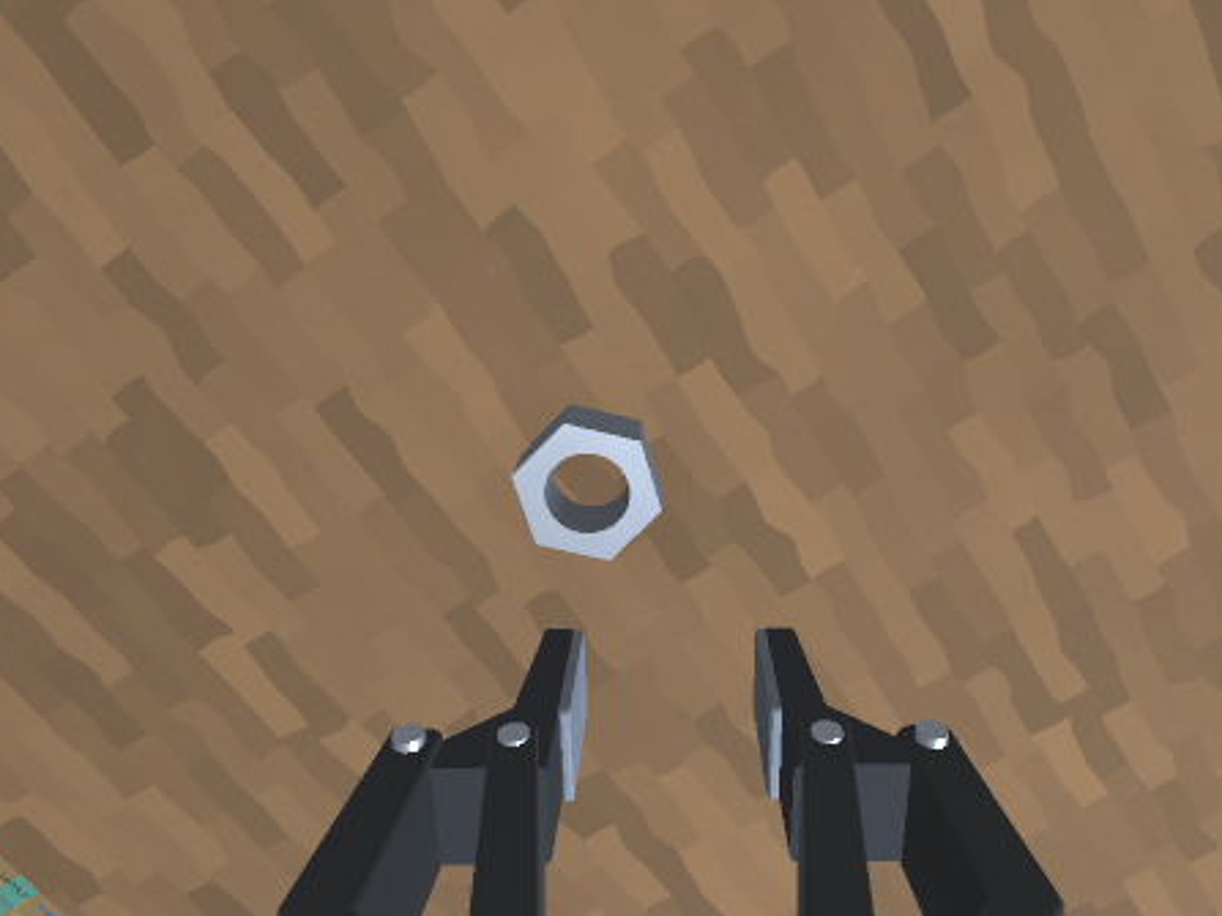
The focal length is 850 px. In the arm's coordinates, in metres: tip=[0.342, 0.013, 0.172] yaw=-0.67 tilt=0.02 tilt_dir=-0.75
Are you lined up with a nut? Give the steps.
Nut: pixel (578, 518)
Spot straight below the gripper: (661, 460)
Error right in the image ~ -0.025 m
Error up in the image ~ -0.015 m
Image right, in the arm's axes = (cos(yaw), sin(yaw)) = (cos(-0.67), sin(-0.67)) = (0.784, -0.621)
Image up, in the arm's axes = (-sin(yaw), cos(yaw)) = (0.621, 0.784)
Move = error right * image right + error up * image up = -0.025 * (0.784, -0.621) + (-0.015) * (0.621, 0.784) = (-0.029, 0.004) m
Goal = tip + move = (0.342, 0.013) + (-0.029, 0.004) = (0.313, 0.017) m
Distance to move = sqrt((-0.029)**2 + 0.004**2) = 0.029 m
Lined up (within 0.02 m)? 0.029 >= 0.02, so no
